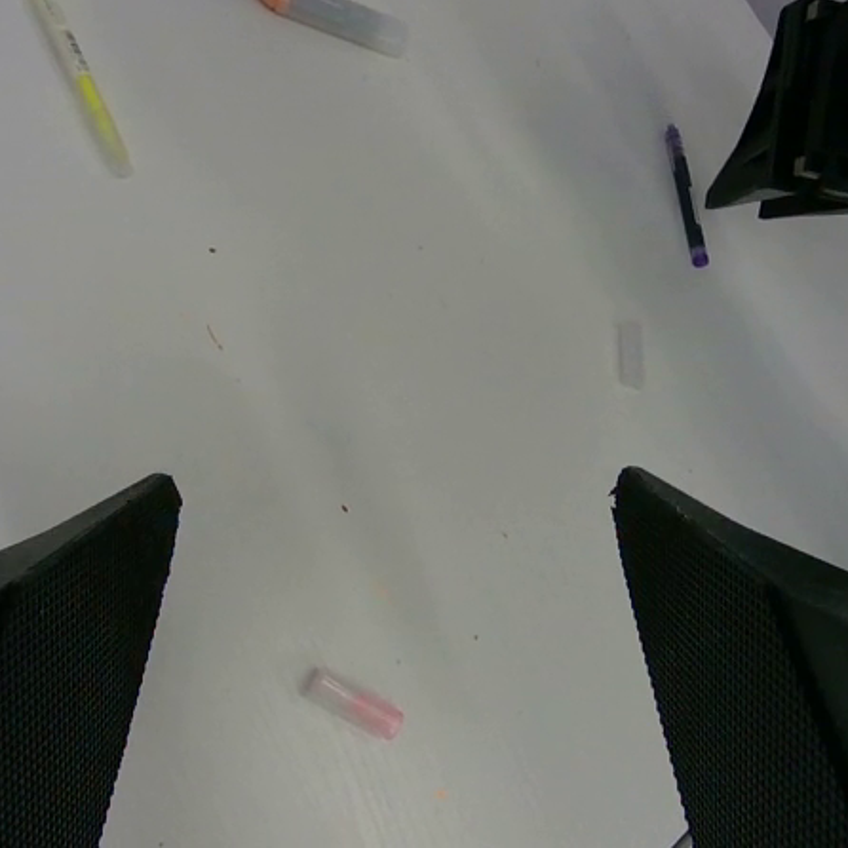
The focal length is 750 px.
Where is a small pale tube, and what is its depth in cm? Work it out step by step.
Position in the image: (335, 694)
Edge pixels: (308, 681), (400, 727)
Span in the image = √((400 - 308)² + (727 - 681)²) = 103 px
True span ≈ 4.3 cm
Distance = focal length × true span / span in the image = 750 × 4.3 / 103 = 31.3 cm
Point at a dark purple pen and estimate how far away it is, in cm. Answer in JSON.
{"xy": [681, 173], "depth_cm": 51.4}
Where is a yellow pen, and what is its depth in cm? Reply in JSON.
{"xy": [65, 40], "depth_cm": 35.9}
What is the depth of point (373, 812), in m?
0.294
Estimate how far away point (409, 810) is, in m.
0.300
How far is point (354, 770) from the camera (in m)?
0.296
